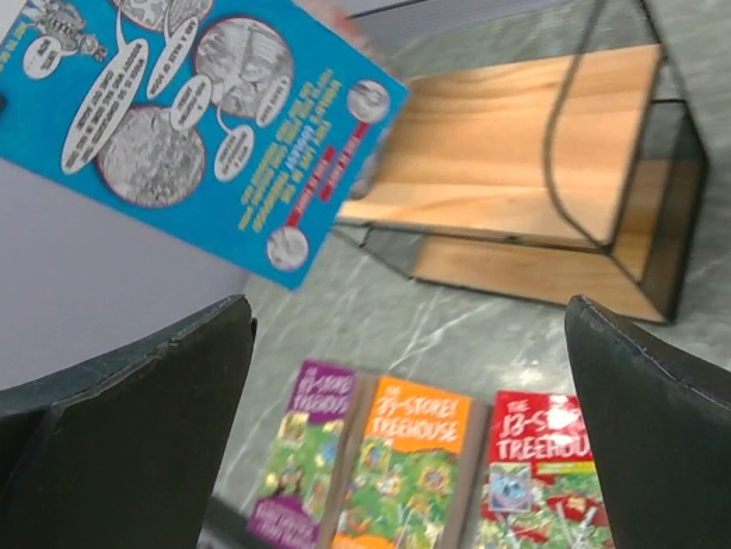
range to the wooden board @ (461, 172) from gripper tips (centimeters): 30.2
